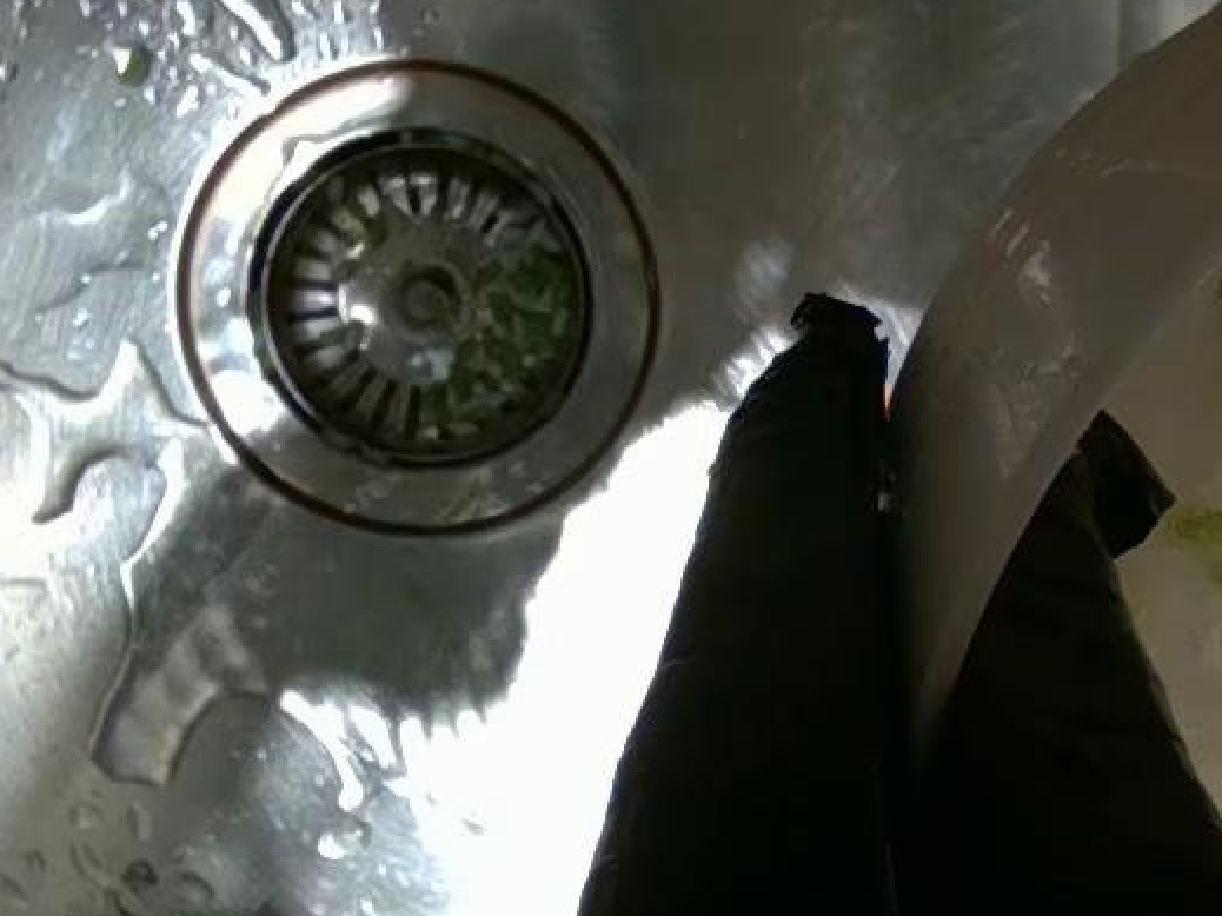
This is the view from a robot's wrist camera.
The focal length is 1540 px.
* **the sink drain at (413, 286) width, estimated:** 0.120 m
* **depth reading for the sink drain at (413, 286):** 0.398 m
